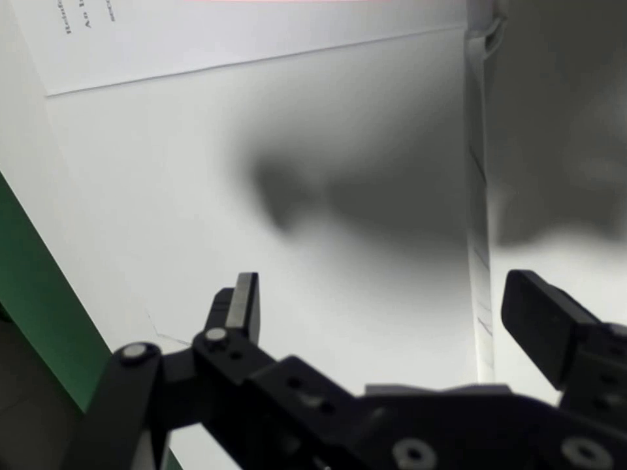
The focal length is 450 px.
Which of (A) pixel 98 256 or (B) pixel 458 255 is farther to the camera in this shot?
(A) pixel 98 256

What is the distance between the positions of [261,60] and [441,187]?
0.081 m

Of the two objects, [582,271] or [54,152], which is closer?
[582,271]

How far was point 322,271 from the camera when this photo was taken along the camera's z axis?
7.97 inches

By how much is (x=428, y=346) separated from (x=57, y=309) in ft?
1.439

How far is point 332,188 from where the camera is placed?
178 millimetres

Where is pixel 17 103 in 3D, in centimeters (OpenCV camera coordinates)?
(-22.5, -10.0, 33.0)

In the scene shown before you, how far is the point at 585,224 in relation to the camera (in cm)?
16.5

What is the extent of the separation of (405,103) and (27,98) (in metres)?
0.302

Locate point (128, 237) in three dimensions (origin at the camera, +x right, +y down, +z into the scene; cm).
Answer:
(-11.6, 0.1, 27.4)

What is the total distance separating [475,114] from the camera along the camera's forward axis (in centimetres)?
13.9

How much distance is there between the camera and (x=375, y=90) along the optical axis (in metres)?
0.150

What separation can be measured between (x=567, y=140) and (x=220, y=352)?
0.439 feet

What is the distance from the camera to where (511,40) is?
6.00 inches

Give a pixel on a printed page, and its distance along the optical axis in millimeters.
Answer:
[247, 32], 166 millimeters

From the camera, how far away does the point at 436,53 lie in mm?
135

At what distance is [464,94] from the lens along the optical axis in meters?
0.137

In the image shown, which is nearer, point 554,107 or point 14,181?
point 554,107
